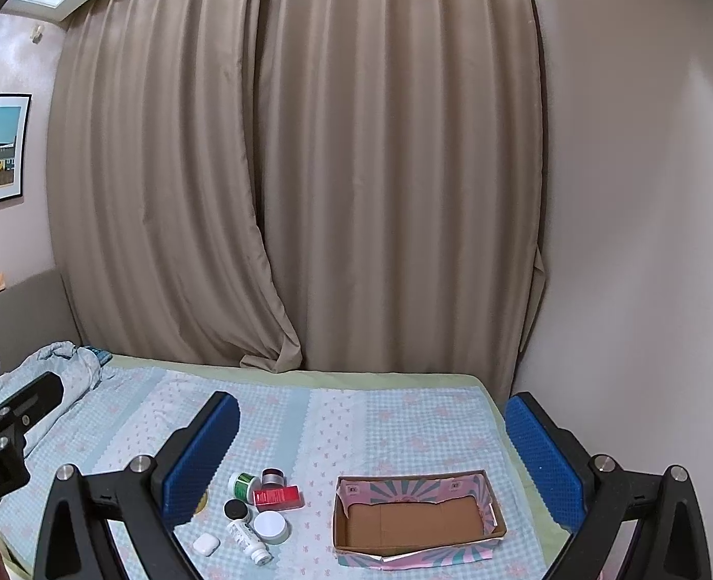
- At which pixel can you see an open cardboard box, and how far away, in centimeters? It may not be in the frame, in which case answer "absent".
- (418,520), 53 cm
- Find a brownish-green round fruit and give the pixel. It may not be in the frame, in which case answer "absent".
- absent
